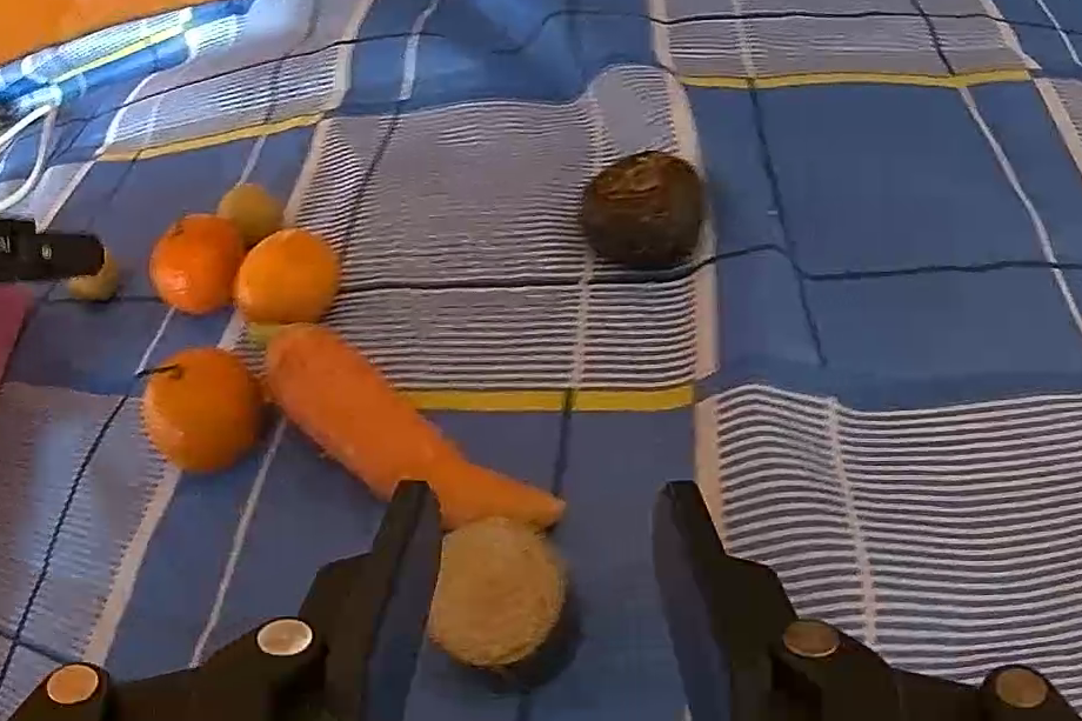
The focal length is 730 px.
Operator: To keep a tool well away from the dark fruit seen at [640, 207], on which side of the carrot should it wait, right or left in the image?
Robot: Left.
Operator: To push the dark fruit seen at [640, 207] toward the carrot, should I put my hand on the left or right side of the dark fruit seen at [640, 207], as seen from the camera?
Robot: Right.
Operator: Would the dark fruit seen at [640, 207] have a smaller row number than the carrot in an image array where row 0 is the top?
Robot: Yes.
